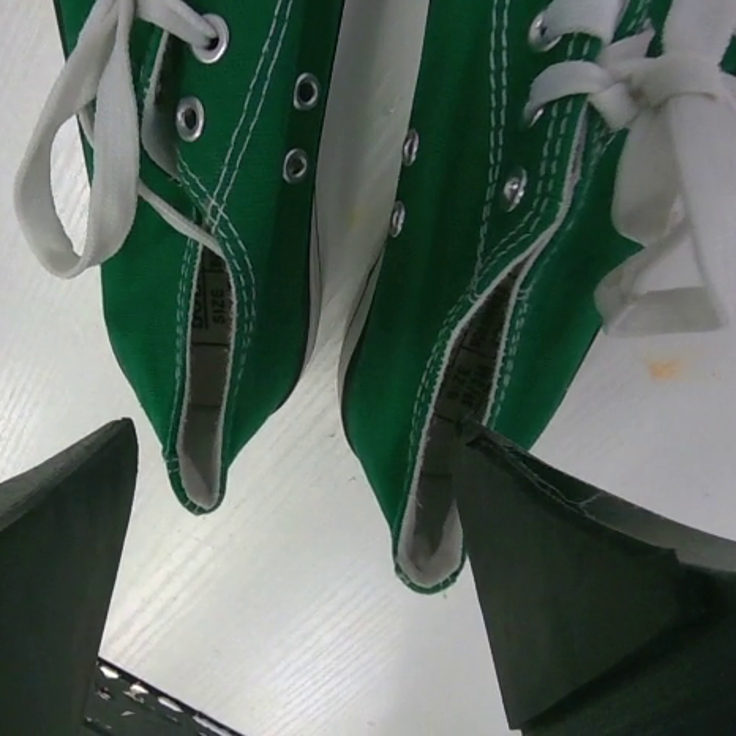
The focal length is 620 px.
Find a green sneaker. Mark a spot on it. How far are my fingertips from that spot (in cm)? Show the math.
Where the fingertips would meet: at (292, 428), depth ≈ 14.9 cm
Green sneaker: at (495, 281), depth ≈ 13.2 cm
Ahead = object depth - fingertip depth = 13.2 - 14.9 = -1.7 cm
Right of the fingertips ≈ 4.4 cm
Down from the fingertips ≈ -3.3 cm
Total distance = sqrt(ahead^2 + right^2 + down^2) = sqrt((-1.7)^2 + 4.4^2 + (-3.3)^2) = 5.8 cm
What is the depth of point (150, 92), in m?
0.131
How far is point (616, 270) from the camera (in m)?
0.131
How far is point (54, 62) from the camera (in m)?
0.185
